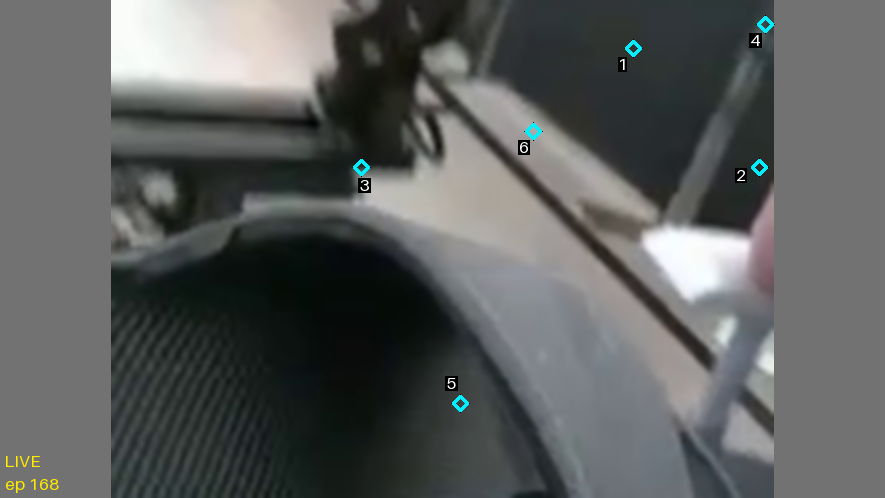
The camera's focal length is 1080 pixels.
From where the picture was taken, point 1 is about 3.1 m away.
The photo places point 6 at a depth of 3.3 m.
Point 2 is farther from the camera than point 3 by 2.2 m.
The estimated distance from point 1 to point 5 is 3.1 m.
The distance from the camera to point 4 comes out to 2.8 m.
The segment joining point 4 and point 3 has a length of 2.3 m.
